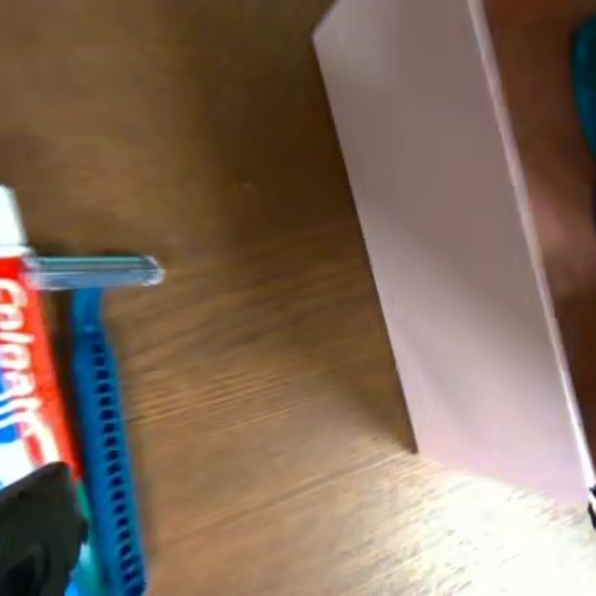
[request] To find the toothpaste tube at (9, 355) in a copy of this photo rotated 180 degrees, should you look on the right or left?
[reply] right
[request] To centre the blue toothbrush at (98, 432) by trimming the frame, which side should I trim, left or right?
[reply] right
